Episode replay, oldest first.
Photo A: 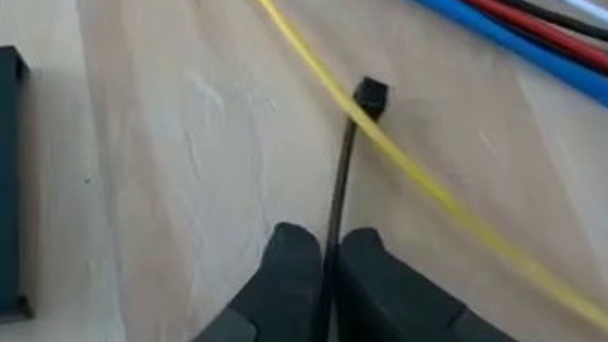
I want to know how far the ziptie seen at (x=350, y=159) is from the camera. Roughly 11.3 centimetres.
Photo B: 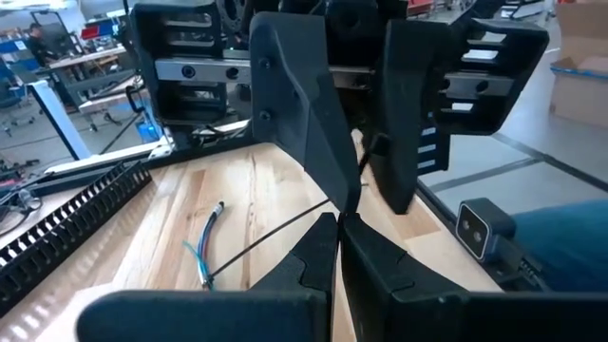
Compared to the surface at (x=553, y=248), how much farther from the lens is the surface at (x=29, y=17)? The gap is 326.9 centimetres.
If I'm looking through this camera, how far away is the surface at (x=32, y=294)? Depth: 38.5 centimetres.
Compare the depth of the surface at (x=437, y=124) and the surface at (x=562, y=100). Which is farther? The surface at (x=562, y=100), it's more distant.
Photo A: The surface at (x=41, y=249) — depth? The camera is 10.3 centimetres from the surface at (x=41, y=249).
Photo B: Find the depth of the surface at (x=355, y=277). It's about 8.0 centimetres away.
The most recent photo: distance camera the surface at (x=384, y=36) Close to 13.4 centimetres.
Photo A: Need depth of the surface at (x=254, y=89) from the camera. Around 11.7 centimetres.
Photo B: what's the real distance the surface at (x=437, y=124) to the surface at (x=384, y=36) 6.1 centimetres
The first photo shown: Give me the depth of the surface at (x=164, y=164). Its depth is about 11.0 centimetres.
